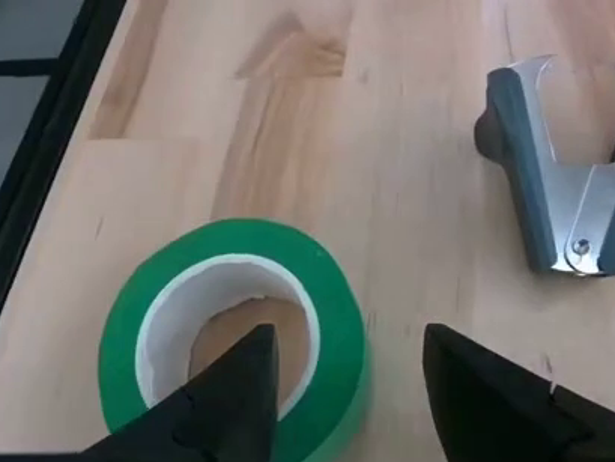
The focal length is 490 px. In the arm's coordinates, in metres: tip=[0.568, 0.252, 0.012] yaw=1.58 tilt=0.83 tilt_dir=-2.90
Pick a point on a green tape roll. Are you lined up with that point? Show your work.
Green tape roll: at (339, 349)
Spot straight below the gripper: (361, 353)
Offset right in the picture ≈ -0.003 m
Offset up in the picture ≈ -0.002 m
Picture right, in the arm's axes = (cos(yaw), sin(yaw)) = (cos(1.58), sin(1.58)) = (-0.009, 1.000)
Picture up, in the arm's axes = (-sin(yaw), cos(yaw)) = (-1.000, -0.009)
Move = offset right × picture right + offset up × picture up = -0.003 × (-0.009, 1.000) + (-0.002) × (-1.000, -0.009) = (0.002, -0.003) m
Goal = tip + move = (0.568, 0.252) + (0.002, -0.003) = (0.570, 0.249) m
Length of the move = √(0.002² + (-0.003)²) = 0.004 m
Lined up (within 0.02 m)? 0.004 < 0.02, so yes
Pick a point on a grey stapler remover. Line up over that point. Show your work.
Grey stapler remover: at (584, 173)
Spot straight below the gripper: (361, 353)
Offset right in the picture ≈ 0.054 m
Offset up in the picture ≈ 0.040 m
Picture right, in the arm's axes = (cos(yaw), sin(yaw)) = (cos(1.58), sin(1.58)) = (-0.009, 1.000)
Picture up, in the arm's axes = (-sin(yaw), cos(yaw)) = (-1.000, -0.009)
Move = offset right × picture right + offset up × picture up = 0.054 × (-0.009, 1.000) + 0.040 × (-1.000, -0.009) = (-0.040, 0.054) m
Goal = tip + move = (0.568, 0.252) + (-0.040, 0.054) = (0.528, 0.306) m
Length of the move = √((-0.040)² + 0.054²) = 0.067 m
Lined up before the move (within 0.02 m)? 0.067 ≥ 0.02, so no
